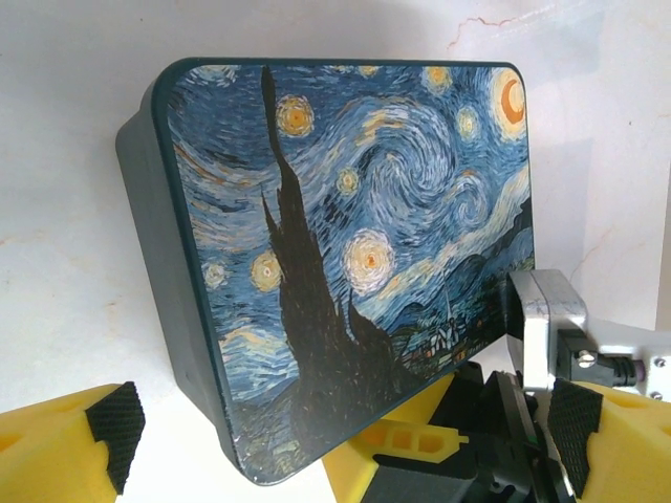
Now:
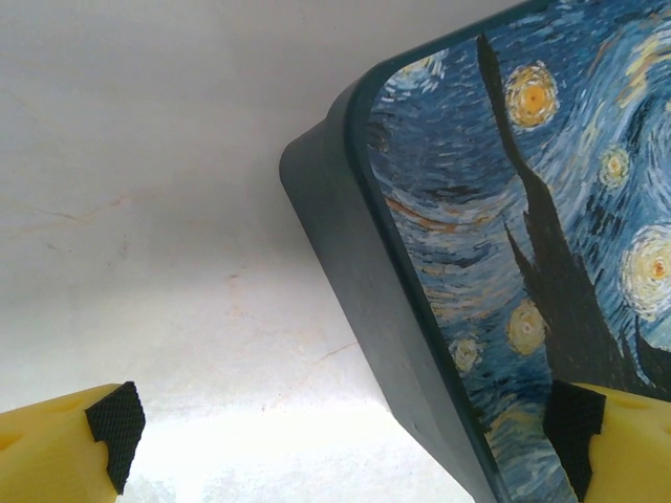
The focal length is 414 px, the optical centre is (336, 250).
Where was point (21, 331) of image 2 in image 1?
out of view
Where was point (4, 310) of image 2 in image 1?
out of view
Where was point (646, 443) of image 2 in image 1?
on the gripper
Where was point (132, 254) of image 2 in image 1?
[14, 286]
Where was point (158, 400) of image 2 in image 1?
hidden
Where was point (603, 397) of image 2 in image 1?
on the gripper
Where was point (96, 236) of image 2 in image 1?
out of view
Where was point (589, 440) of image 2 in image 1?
on the gripper
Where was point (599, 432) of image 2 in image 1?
on the gripper
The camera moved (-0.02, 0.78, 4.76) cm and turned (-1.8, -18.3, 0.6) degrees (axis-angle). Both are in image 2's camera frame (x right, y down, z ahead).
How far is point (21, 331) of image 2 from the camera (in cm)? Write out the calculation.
In image 1: out of view, so can't triangulate
Depth ~ 12.0 cm
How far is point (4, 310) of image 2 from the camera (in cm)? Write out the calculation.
In image 1: out of view, so can't triangulate
Depth ~ 11.8 cm
